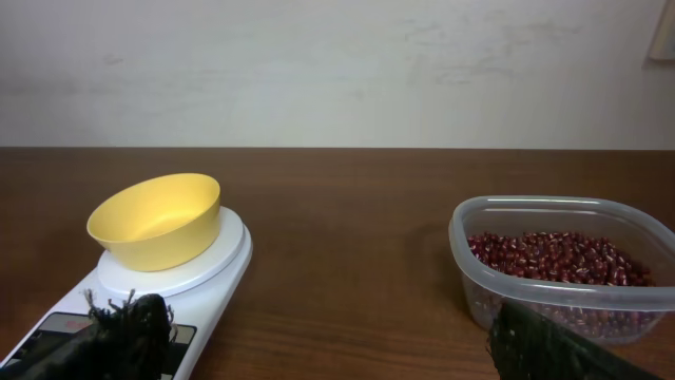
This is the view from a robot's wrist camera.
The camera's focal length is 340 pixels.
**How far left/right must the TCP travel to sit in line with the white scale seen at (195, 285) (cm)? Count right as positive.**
-12.5

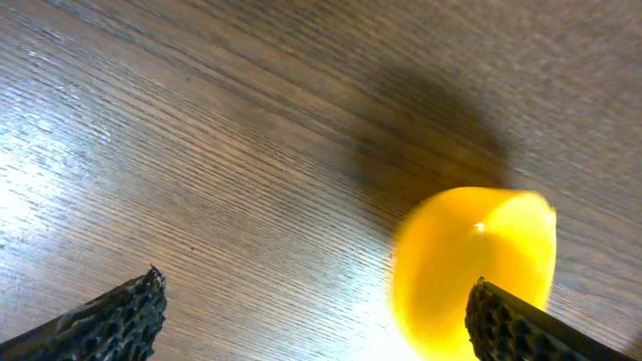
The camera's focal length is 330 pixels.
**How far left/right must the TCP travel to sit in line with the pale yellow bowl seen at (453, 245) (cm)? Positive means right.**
+5.1

